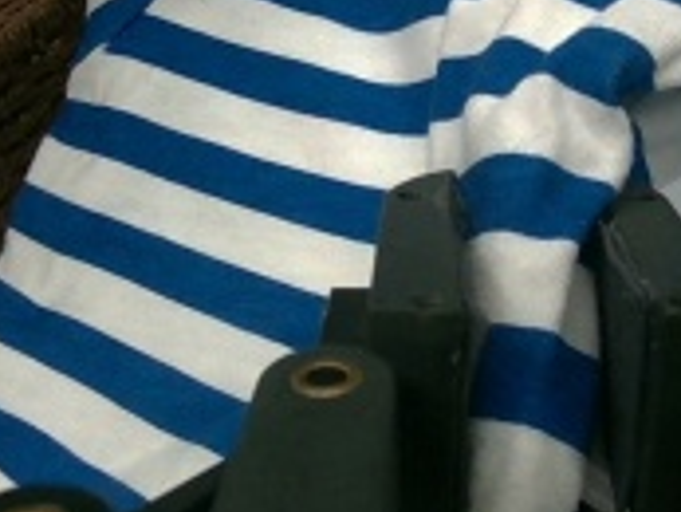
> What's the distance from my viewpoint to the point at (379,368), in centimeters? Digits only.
7.2
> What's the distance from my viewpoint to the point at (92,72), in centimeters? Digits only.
16.1
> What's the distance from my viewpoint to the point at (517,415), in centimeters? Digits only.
8.5
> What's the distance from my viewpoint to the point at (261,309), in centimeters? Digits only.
12.4
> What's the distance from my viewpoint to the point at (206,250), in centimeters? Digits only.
13.4
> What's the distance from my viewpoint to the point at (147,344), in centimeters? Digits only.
13.2
